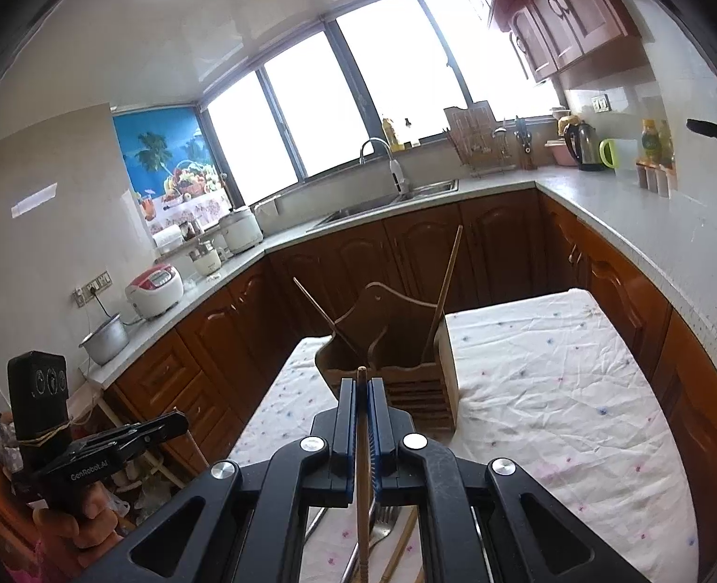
the depth at pixel 511,375 in mm? -> 356
Give me the range from the camera to pixel 534,407. Use mm. -> 293
In this picture, how far from the camera is pixel 307,360 in mm? -> 584
Depth estimate for pixel 399,405, please. Use mm. -> 323
Give me the range from the camera to pixel 478,363. Use mm. -> 403
